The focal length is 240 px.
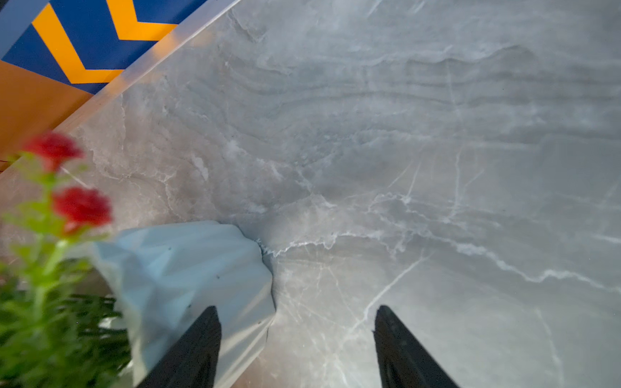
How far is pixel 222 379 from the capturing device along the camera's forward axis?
11.1 centimetres

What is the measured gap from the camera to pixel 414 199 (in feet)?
0.413

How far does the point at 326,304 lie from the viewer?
0.457 ft

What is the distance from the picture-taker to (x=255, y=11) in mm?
165

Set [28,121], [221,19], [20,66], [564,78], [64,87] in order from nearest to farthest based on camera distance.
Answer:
1. [564,78]
2. [221,19]
3. [20,66]
4. [64,87]
5. [28,121]

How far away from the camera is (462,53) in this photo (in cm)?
12.1

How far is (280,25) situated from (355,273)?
0.508 feet

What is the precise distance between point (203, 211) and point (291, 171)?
2.95 inches

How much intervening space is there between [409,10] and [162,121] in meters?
0.193

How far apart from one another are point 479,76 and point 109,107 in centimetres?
29.8

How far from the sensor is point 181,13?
211 millimetres

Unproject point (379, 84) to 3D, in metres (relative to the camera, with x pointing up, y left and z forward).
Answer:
(0.057, -0.038, 0.134)

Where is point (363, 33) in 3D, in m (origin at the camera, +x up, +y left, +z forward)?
(0.087, -0.030, 0.138)

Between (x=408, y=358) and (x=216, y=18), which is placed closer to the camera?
(x=408, y=358)

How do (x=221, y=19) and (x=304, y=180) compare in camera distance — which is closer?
(x=304, y=180)

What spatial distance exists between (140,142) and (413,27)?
0.726 feet

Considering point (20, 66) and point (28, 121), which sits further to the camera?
point (28, 121)

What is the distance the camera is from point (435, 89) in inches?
4.89

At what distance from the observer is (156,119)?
0.643ft

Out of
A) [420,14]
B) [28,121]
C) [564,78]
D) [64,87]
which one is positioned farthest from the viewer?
[28,121]

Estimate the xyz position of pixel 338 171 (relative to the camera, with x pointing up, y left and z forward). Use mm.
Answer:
(13, -15, 140)

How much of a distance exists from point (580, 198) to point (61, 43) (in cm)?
37.6

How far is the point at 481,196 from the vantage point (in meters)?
0.116
